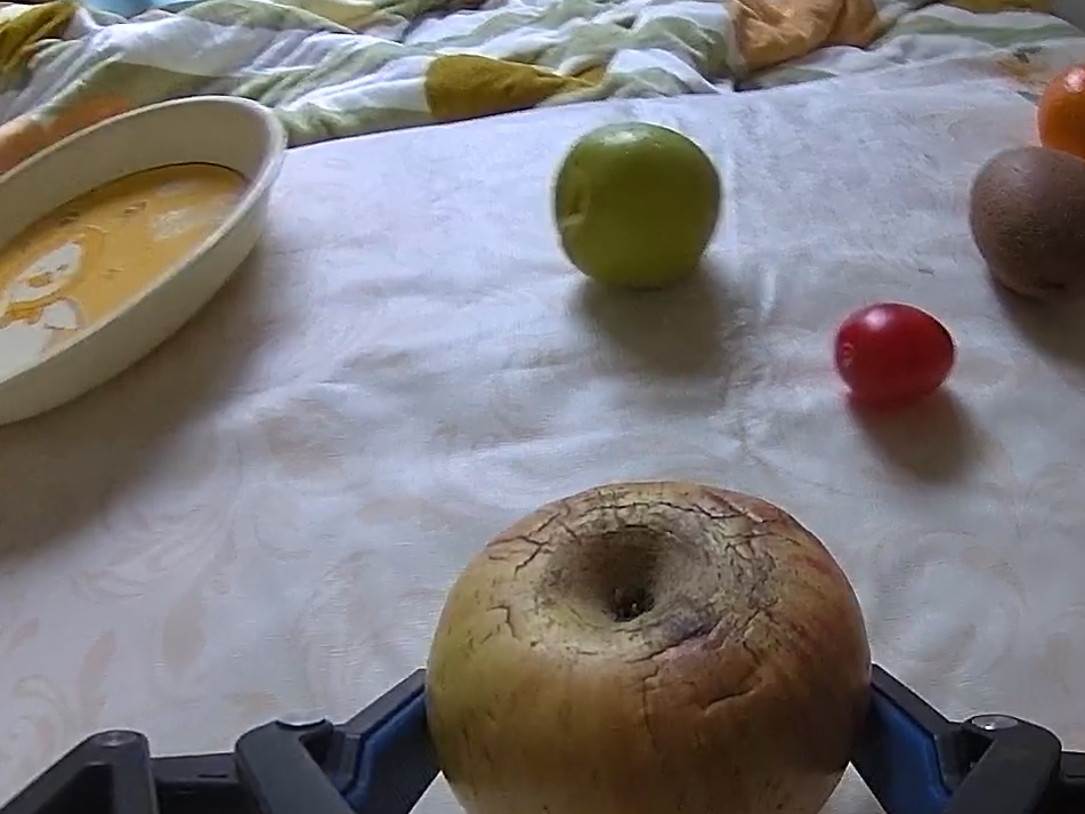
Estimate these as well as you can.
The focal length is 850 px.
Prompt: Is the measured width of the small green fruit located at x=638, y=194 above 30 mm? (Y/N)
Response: Y.

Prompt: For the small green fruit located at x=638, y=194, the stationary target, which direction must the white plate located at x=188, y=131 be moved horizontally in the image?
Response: Right.

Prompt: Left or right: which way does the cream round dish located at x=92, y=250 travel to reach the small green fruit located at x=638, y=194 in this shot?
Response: Right.

